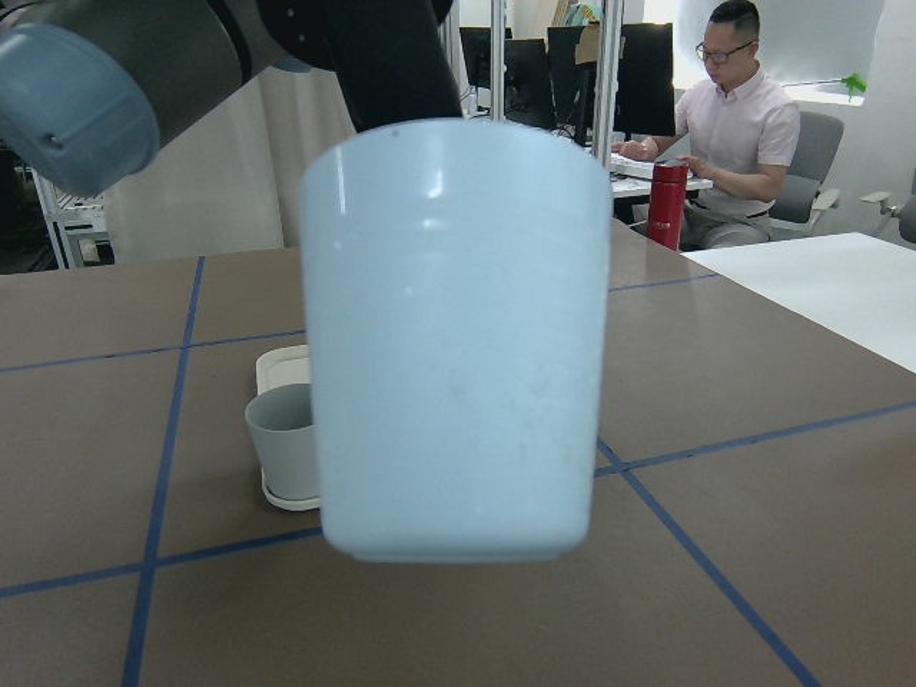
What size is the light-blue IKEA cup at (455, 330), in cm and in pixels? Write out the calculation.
True size ≈ 9.1 cm
Edges: (455, 120), (455, 561)
Apparent size = 561 - 120 = 441 px
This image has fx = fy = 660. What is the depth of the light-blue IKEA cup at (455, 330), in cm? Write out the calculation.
Distance = focal length × true size / apparent size = 660 × 9.1 / 441 = 13.6 cm
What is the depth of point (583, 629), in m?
0.440
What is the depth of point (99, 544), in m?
0.526
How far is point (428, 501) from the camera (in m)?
0.134
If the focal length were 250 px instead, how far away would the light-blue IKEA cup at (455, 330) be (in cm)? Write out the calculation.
Distance = focal length × true size / apparent size = 250 × 9.1 / 441 = 5.2 cm
